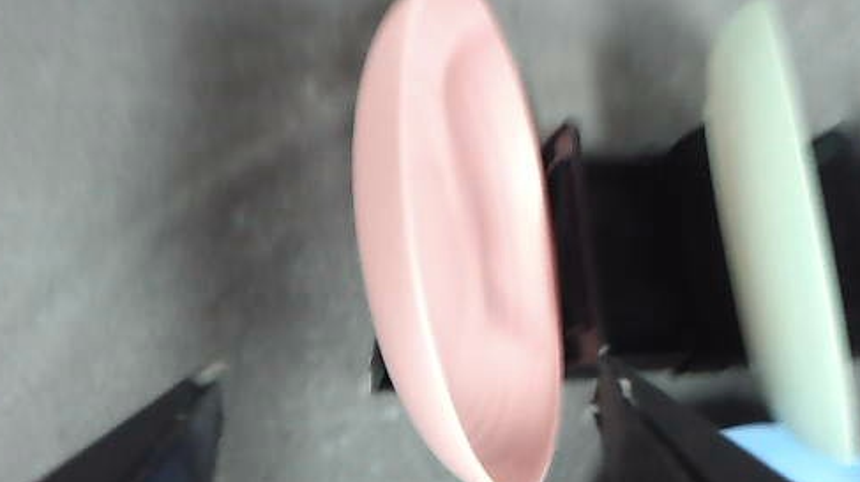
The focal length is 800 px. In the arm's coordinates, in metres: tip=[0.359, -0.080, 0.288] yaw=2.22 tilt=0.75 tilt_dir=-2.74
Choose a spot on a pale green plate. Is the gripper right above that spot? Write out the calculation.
Pale green plate: pixel (783, 233)
Going straight down, the gripper lands at: (288, 466)
Error right in the image ≈ 0.146 m
Error up in the image ≈ 0.065 m
Image right, in the arm's axes = (cos(yaw), sin(yaw)) = (cos(2.22), sin(2.22)) = (-0.605, 0.797)
Image up, in the arm's axes = (-sin(yaw), cos(yaw)) = (-0.797, -0.605)
Move = error right × image right + error up × image up = 0.146 × (-0.605, 0.797) + 0.065 × (-0.797, -0.605) = (-0.140, 0.077) m
Goal = tip + move = (0.359, -0.080) + (-0.140, 0.077) = (0.219, -0.003) m
Length of the move = √((-0.140)² + 0.077²) = 0.160 m
Lined up (within 0.02 m)? 0.160 ≥ 0.02, so no
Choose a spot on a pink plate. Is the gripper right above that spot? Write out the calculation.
Pink plate: pixel (456, 233)
Going straight down, the gripper lands at: (288, 466)
Error right in the image ≈ 0.067 m
Error up in the image ≈ 0.097 m
Image right, in the arm's axes = (cos(yaw), sin(yaw)) = (cos(2.22), sin(2.22)) = (-0.605, 0.797)
Image up, in the arm's axes = (-sin(yaw), cos(yaw)) = (-0.797, -0.605)
Move = error right × image right + error up × image up = 0.067 × (-0.605, 0.797) + 0.097 × (-0.797, -0.605) = (-0.118, -0.005) m
Goal = tip + move = (0.359, -0.080) + (-0.118, -0.005) = (0.241, -0.085) m
Length of the move = √((-0.118)² + (-0.005)²) = 0.118 m
Lined up (within 0.02 m)? 0.118 ≥ 0.02, so no
